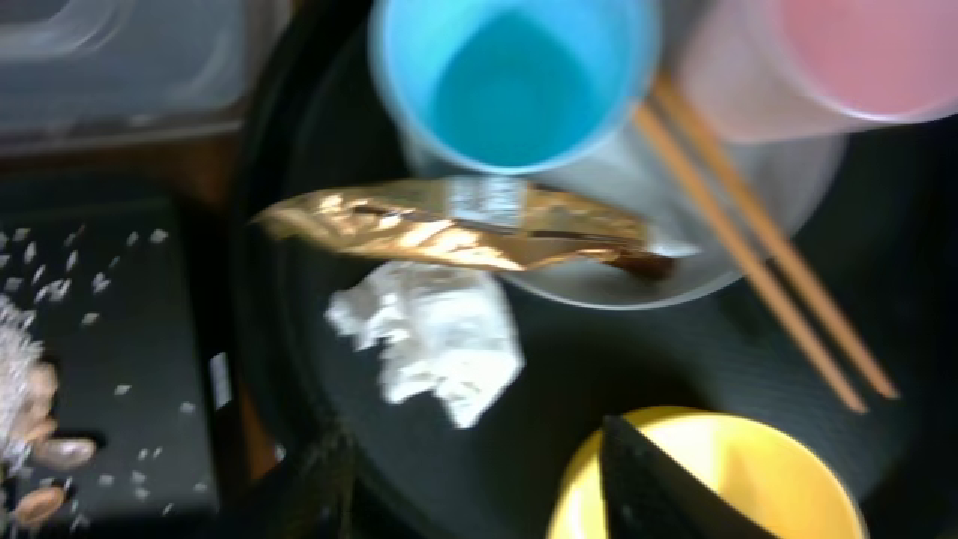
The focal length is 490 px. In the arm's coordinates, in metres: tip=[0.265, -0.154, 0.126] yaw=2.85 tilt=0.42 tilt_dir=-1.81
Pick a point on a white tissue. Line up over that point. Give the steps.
White tissue: pixel (430, 307)
Where the gripper would land: (483, 343)
Gap right in the picture ≈ -0.023 m
Gap up in the picture ≈ 0.014 m
Picture right, in the arm's axes = (cos(yaw), sin(yaw)) = (cos(2.85), sin(2.85)) = (-0.958, 0.287)
Picture up, in the arm's axes = (-sin(yaw), cos(yaw)) = (-0.287, -0.958)
Move = gap right · picture right + gap up · picture up = -0.023 · (-0.958, 0.287) + 0.014 · (-0.287, -0.958) = (0.018, -0.020) m
Target = tip + move = (0.265, -0.154) + (0.018, -0.020) = (0.283, -0.174) m
Length of the move = √(0.018² + (-0.020)²) = 0.027 m
Lined up already (within 0.02 m)? 0.027 ≥ 0.02, so no
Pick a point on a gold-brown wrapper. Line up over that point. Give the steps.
Gold-brown wrapper: pixel (494, 223)
Where the gripper would land: (483, 343)
Gap right in the picture ≈ 0.004 m
Gap up in the picture ≈ 0.049 m
Picture right, in the arm's axes = (cos(yaw), sin(yaw)) = (cos(2.85), sin(2.85)) = (-0.958, 0.287)
Picture up, in the arm's axes = (-sin(yaw), cos(yaw)) = (-0.287, -0.958)
Move = gap right · picture right + gap up · picture up = 0.004 · (-0.958, 0.287) + 0.049 · (-0.287, -0.958) = (-0.018, -0.046) m
Target = tip + move = (0.265, -0.154) + (-0.018, -0.046) = (0.247, -0.200) m
Length of the move = √((-0.018)² + (-0.046)²) = 0.049 m
Lined up already (within 0.02 m)? 0.049 ≥ 0.02, so no
